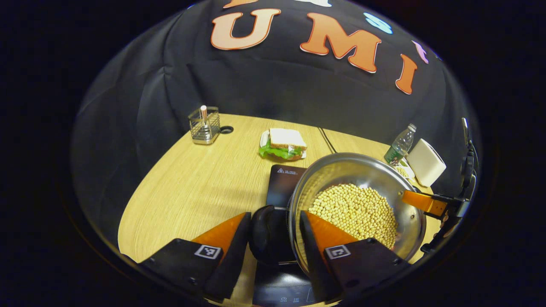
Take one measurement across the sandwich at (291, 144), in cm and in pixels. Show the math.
Real span ≈ 11.6 cm
Opposite edges: (267, 141), (306, 146)
Span in pixels = √((306 - 267)² + (146 - 141)²) = 39 px
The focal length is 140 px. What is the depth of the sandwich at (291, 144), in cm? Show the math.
Depth = focal length · real span / span in pixels = 140 · 11.6 / 39 = 41.6 cm
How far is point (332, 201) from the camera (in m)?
0.212
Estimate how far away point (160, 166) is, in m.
0.290
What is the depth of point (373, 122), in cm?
54.2
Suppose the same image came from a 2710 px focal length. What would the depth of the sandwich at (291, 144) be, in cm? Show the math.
Depth = focal length · real span / span in pixels = 2710 · 11.6 / 39 = 806.1 cm
